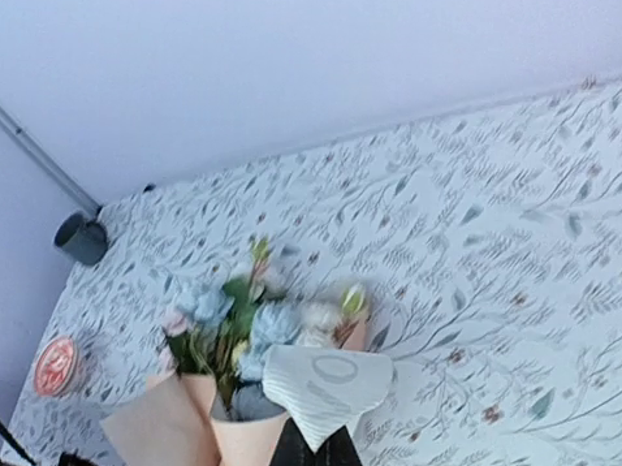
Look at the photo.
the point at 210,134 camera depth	79 centimeters
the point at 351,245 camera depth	59 centimeters
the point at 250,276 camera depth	63 centimeters
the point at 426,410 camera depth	42 centimeters
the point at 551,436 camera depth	34 centimeters
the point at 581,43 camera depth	53 centimeters
